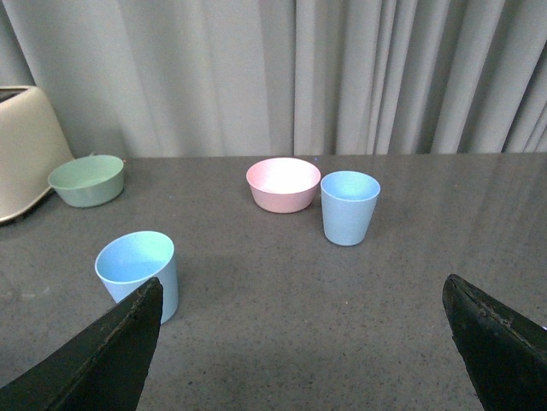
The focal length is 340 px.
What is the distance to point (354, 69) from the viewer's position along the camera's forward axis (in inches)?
24.35

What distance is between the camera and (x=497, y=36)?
59.8 cm

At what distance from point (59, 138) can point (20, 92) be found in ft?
0.31

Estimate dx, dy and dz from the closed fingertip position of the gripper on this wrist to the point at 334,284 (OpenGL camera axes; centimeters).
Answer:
(6.6, -6.9, -31.3)

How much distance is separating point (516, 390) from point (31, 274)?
0.52 m

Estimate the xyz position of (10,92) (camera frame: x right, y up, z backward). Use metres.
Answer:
(-0.466, 0.206, -0.597)

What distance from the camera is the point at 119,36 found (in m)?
0.59

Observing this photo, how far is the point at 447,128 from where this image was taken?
70.5cm

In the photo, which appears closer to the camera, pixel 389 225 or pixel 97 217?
pixel 389 225

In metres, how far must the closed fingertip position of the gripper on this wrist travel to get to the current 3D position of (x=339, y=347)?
0.27

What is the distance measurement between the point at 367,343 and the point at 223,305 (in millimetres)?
162

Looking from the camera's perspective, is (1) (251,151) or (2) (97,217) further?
(1) (251,151)

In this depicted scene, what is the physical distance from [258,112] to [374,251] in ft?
1.21

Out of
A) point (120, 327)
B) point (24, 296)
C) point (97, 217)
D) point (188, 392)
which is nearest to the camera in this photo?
point (120, 327)

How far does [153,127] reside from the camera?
696mm

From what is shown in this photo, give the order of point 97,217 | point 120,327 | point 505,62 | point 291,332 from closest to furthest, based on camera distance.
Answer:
point 120,327, point 291,332, point 97,217, point 505,62

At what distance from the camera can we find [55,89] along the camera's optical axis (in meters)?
0.65

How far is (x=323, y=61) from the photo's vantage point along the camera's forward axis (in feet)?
2.02

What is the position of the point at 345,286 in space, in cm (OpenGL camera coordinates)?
(8.7, -9.3, -41.1)

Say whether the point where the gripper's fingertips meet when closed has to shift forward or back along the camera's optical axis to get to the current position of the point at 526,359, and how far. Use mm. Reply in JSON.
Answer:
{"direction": "back", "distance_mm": 30}

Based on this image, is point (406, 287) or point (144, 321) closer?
point (144, 321)

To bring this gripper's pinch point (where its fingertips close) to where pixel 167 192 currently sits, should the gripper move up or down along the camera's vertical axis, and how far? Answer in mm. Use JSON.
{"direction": "up", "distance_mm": 53}

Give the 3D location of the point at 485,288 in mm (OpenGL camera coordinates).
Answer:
(254, -94, -404)

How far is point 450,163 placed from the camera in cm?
69.5

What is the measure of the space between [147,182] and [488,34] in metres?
0.66

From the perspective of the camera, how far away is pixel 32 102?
0.58 metres

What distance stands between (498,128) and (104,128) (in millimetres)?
820
